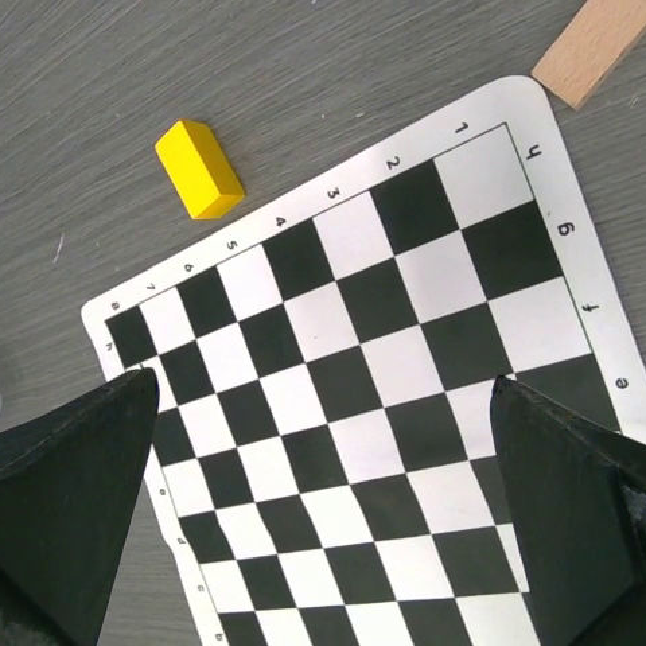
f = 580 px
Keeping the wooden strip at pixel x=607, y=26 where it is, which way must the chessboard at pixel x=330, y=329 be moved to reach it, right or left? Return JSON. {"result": "right"}
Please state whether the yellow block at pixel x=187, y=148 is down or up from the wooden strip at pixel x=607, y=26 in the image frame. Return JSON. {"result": "down"}
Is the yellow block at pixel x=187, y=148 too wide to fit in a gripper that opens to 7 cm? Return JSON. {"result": false}
